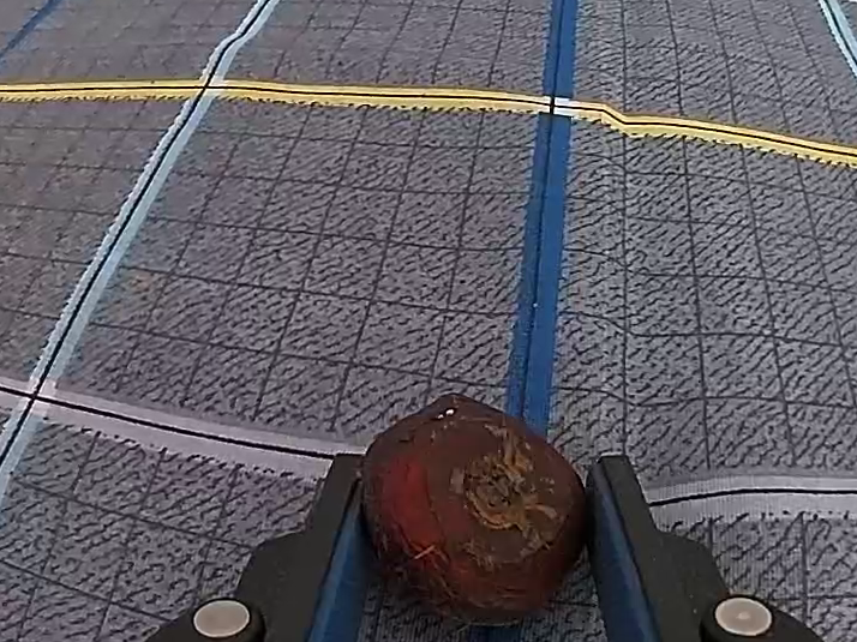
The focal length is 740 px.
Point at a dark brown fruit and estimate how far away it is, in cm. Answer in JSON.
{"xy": [477, 517], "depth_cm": 10.1}
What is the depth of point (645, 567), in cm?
8.8
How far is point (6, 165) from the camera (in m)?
0.19
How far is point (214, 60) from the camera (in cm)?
21.5
